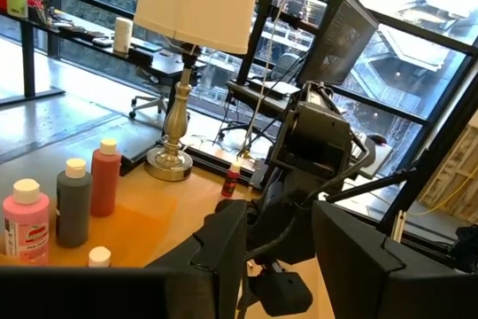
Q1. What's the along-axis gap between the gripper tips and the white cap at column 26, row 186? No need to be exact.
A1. 0.24 m

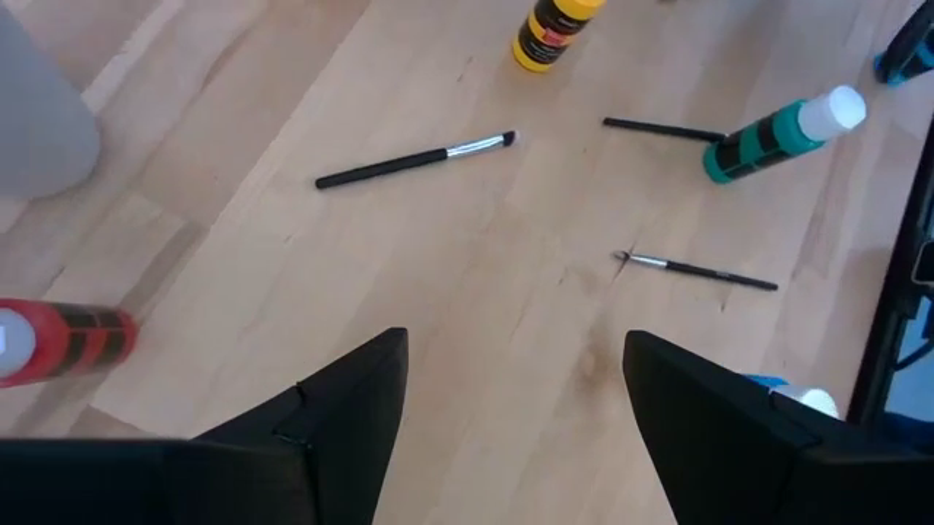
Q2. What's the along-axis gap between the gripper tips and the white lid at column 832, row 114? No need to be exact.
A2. 0.19 m

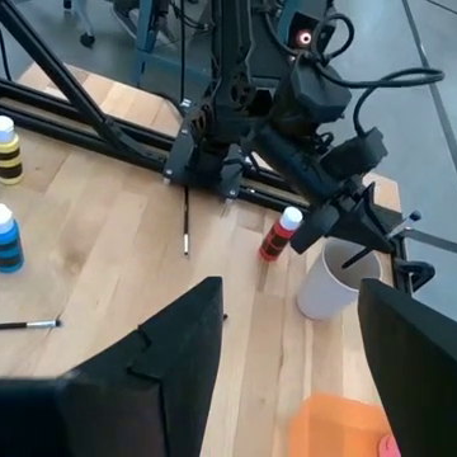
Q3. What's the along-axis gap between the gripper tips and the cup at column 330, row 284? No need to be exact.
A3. 0.37 m

